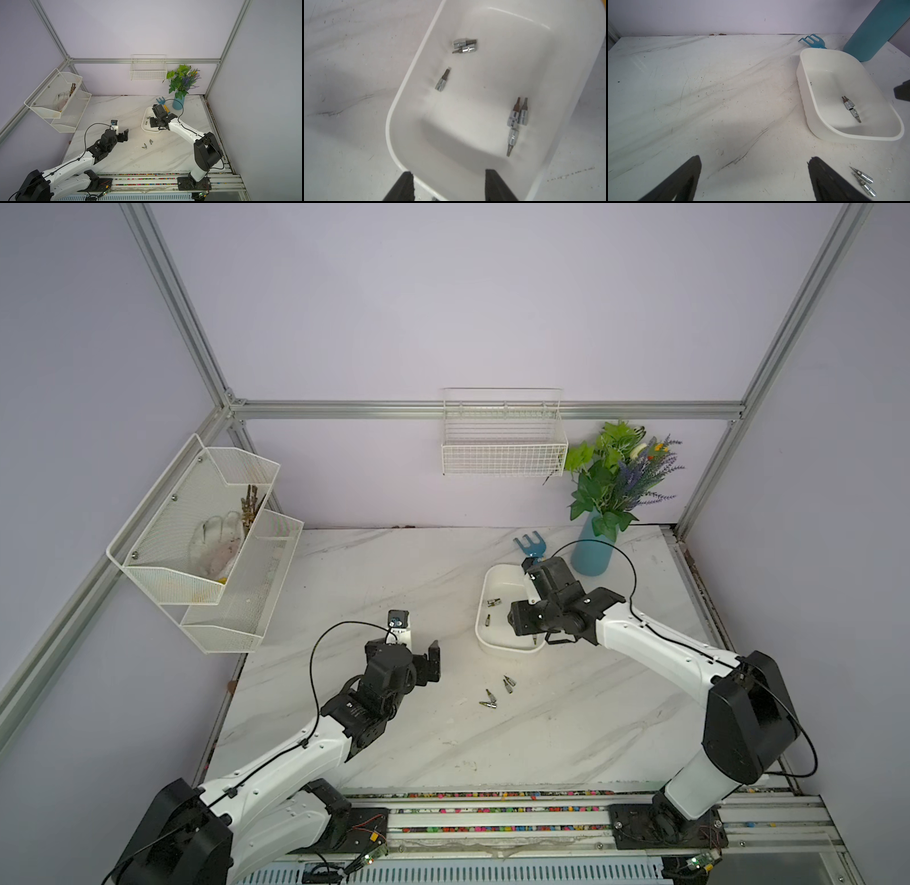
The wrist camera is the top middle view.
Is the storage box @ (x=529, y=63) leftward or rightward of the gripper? right
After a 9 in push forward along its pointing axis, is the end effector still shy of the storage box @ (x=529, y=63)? no
